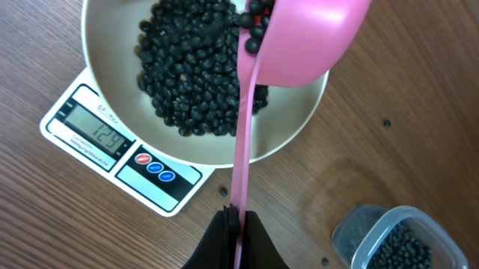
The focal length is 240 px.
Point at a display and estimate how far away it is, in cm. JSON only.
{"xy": [80, 119], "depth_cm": 21.8}
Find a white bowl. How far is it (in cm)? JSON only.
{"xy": [112, 17], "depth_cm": 16.5}
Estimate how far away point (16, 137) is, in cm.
22.4
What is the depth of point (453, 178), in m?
0.37
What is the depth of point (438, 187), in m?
0.37
